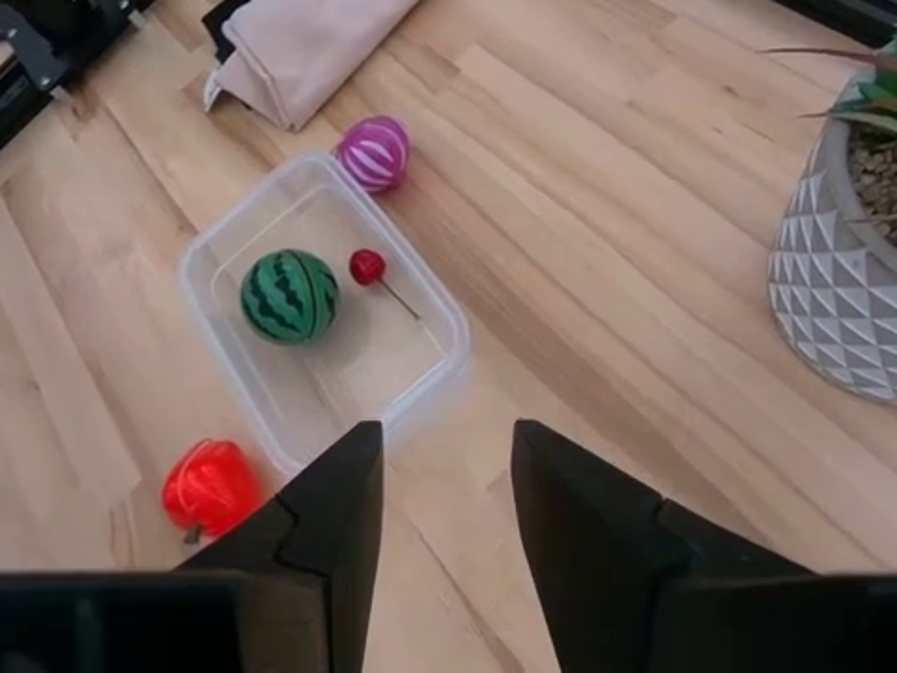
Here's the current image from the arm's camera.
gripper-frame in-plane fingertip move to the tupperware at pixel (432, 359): 0.3 inches right; 3.5 inches down.
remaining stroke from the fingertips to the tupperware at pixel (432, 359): 10.2 inches.
